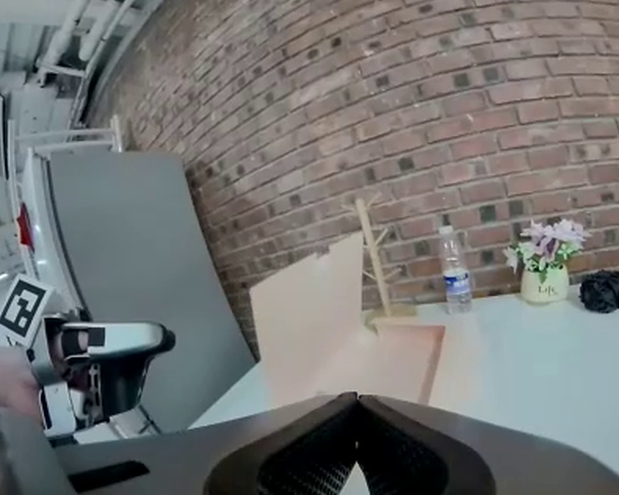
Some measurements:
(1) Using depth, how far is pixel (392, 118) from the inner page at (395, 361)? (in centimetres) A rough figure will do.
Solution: 62 centimetres
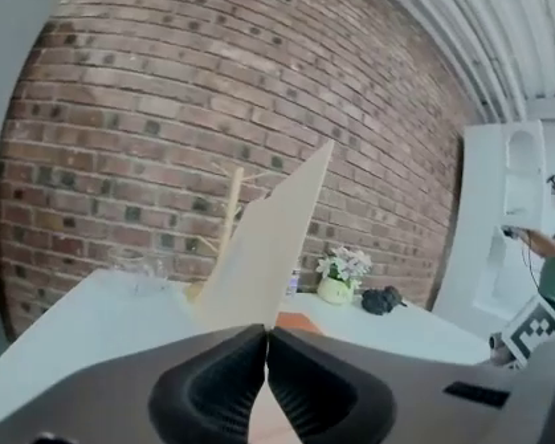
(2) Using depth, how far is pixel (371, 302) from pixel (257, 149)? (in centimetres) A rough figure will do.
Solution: 62 centimetres
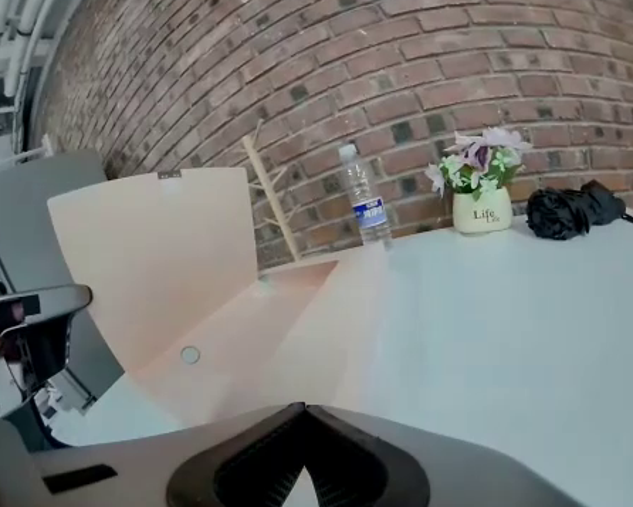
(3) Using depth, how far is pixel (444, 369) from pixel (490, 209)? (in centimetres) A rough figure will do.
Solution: 34 centimetres
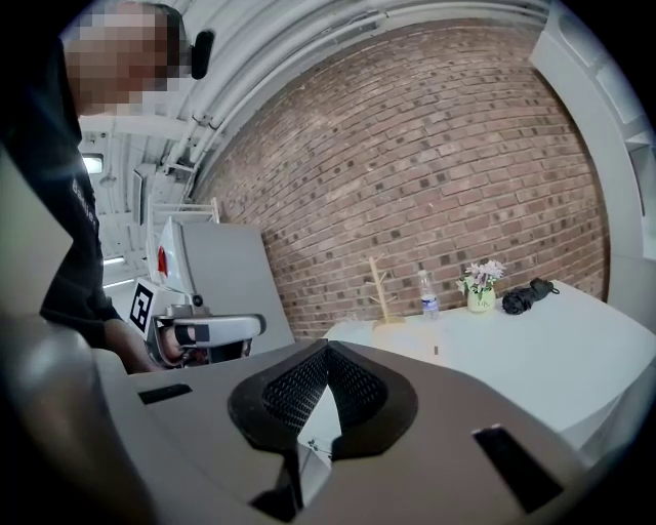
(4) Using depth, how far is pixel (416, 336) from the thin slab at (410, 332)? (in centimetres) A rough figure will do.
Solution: 4 centimetres
